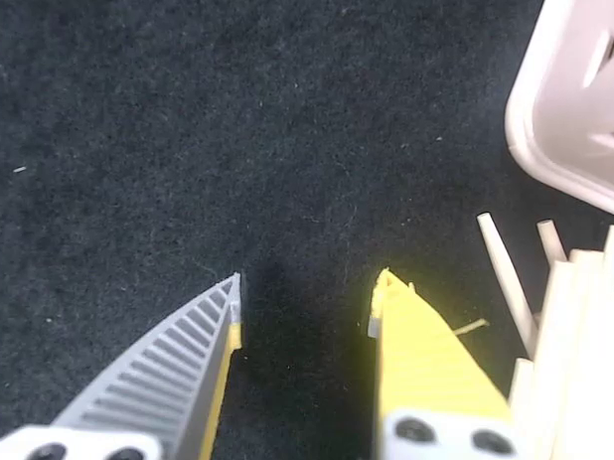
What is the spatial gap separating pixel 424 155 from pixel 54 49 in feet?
0.359

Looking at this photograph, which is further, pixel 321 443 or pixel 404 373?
pixel 321 443

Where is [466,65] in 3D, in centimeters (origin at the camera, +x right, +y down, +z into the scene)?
(4.8, -5.0, 13.8)

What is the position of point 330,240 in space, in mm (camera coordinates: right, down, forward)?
(7, 3, 136)

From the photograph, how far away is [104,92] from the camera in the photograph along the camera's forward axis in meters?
0.124

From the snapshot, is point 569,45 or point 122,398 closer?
point 122,398

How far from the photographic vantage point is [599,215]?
0.484 ft

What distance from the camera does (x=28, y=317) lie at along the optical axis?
0.411 feet

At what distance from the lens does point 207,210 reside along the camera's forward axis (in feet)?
0.426

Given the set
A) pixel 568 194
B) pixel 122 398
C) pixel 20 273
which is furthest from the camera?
pixel 568 194

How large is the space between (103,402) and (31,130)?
0.268 ft

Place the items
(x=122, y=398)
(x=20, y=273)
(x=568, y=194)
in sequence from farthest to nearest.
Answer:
(x=568, y=194) → (x=20, y=273) → (x=122, y=398)

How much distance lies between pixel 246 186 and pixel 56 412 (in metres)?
0.085

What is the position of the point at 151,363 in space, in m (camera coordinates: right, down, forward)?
(-0.031, 0.027, 0.091)

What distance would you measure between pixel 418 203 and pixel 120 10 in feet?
0.333

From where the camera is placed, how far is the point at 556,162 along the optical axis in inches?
5.42

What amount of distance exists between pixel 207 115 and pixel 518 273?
10.7 cm

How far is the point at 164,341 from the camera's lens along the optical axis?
97 mm

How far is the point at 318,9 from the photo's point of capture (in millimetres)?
131

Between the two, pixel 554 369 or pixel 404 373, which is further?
pixel 554 369

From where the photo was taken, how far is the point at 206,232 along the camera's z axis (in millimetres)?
130

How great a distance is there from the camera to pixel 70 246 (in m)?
0.126

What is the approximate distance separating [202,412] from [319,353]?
0.186ft
